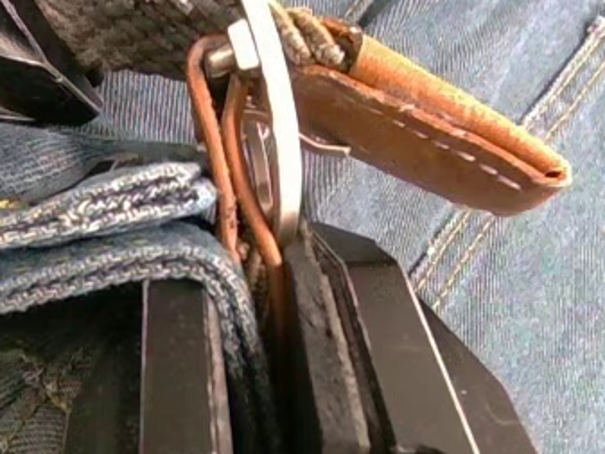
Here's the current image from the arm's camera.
1. how far away is pixel (38,429) from pixel (480,375)
Answer in cm. Number only.
5.8
2. For pixel (180,27) and pixel (397,4), whose distance to the camera is larger?
pixel (397,4)
3. If you stretched a string from pixel (210,198) straight to pixel (370,427), how long would it be? Answer in cm. Number only.
3.2
4. Which of pixel (38,429) and pixel (370,427) is at the front, depth-wise?
pixel (370,427)
